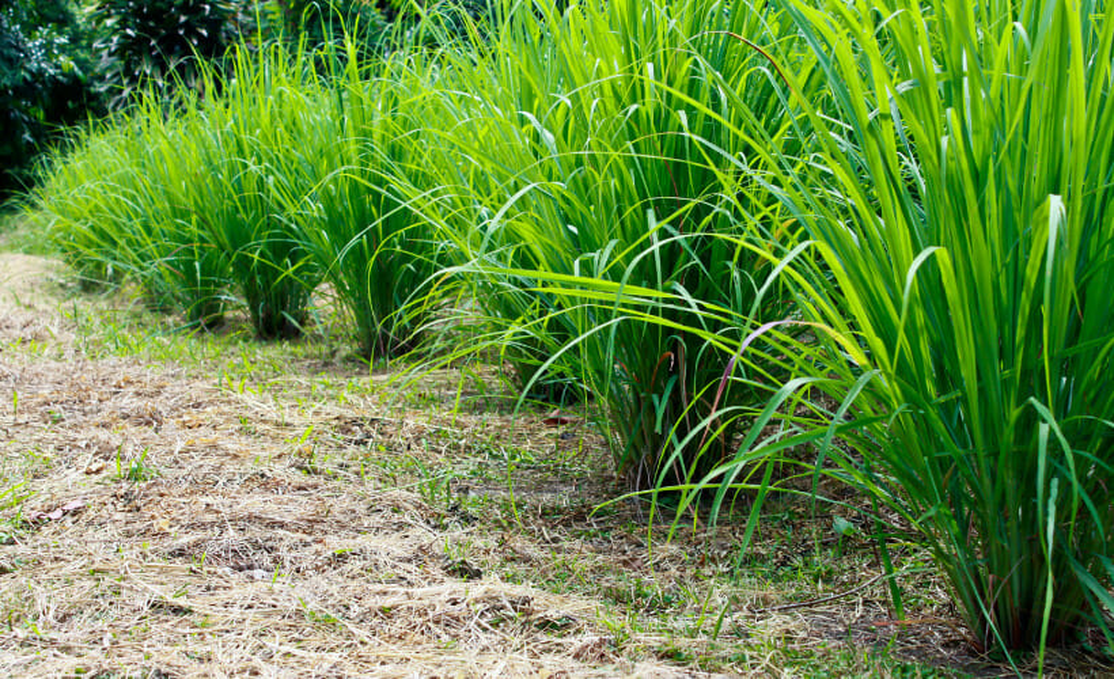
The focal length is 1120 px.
Camera-wise, the spot at pixel (1010, 391) or the lemongrass plant @ (368, 200), which is closer? Answer: spot at pixel (1010, 391)
Camera-wise, the spot at pixel (321, 217) or the spot at pixel (609, 387), which is closer? Answer: spot at pixel (609, 387)
Please report the distance between the lens and the spot at pixel (931, 323). Report lengths in m. Answer: 2.34
How far do you reckon the lemongrass plant @ (368, 200) is from the spot at pixel (931, 323) (m)? Answer: 2.43
What's the as-the-crow-flies distance from the spot at pixel (1010, 391) to the spot at pixel (609, 387) (m)? Answer: 1.06
